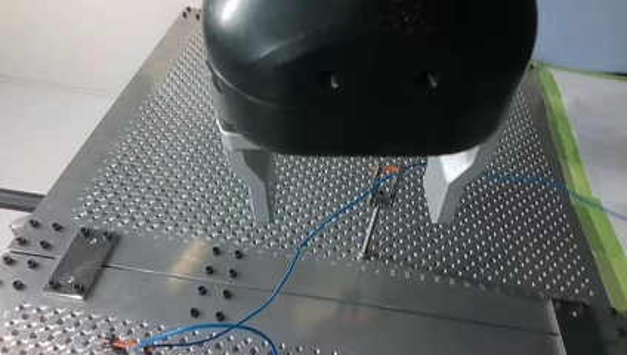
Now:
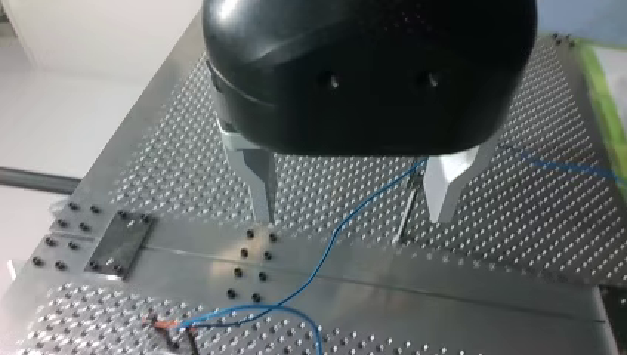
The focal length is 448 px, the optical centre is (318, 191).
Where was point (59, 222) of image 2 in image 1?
[19, 240]
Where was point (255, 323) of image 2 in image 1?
[217, 342]
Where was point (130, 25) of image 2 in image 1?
[100, 38]
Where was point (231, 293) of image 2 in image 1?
[194, 312]
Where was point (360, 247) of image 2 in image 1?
[325, 264]
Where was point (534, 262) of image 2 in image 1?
[492, 277]
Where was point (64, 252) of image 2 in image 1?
[23, 271]
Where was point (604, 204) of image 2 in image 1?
[558, 221]
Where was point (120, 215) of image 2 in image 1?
[83, 232]
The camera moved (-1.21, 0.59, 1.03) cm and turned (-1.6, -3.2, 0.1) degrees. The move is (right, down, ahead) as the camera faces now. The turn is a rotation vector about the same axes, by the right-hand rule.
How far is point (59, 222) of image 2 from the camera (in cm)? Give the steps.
Match in image 1: (19, 240)
Lens distortion: small
Without the rotation = (19, 240) rotated by (1.6, 3.2, -0.1) degrees = (55, 226)
Shift in x = 55 − 59 = -4 px, too small to triangulate
Depth ≈ 58.6 cm
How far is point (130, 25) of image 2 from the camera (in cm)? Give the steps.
Match in image 1: (100, 38)
Lens distortion: small
Without the rotation = (100, 38) rotated by (1.6, 3.2, -0.1) degrees = (128, 28)
Shift in y = 28 − 25 = 3 px, too small to triangulate
Depth ≈ 168.3 cm
